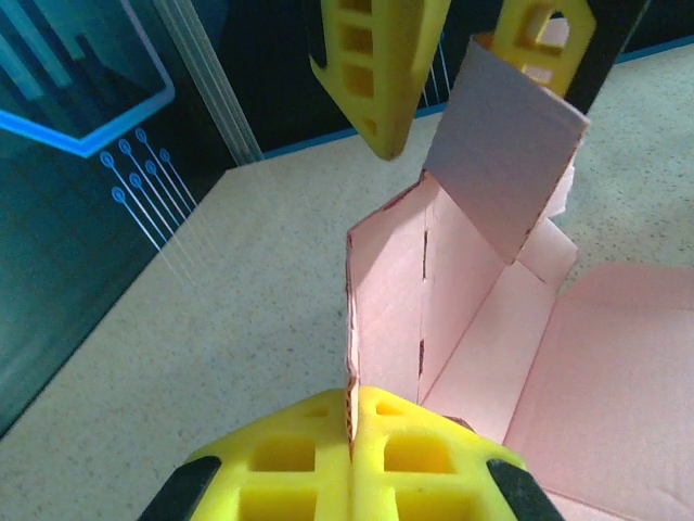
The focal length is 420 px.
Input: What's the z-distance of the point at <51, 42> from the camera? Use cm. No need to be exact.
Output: The camera is 46 cm from the point at <51, 42>.
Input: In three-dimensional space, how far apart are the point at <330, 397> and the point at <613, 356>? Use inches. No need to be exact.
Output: It's about 8 in.
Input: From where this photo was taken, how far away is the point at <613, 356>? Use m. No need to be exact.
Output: Roughly 0.23 m.
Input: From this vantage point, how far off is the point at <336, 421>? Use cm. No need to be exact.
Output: Close to 8 cm.
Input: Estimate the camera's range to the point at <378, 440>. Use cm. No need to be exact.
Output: I'd estimate 7 cm.
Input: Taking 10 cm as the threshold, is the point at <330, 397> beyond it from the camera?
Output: no
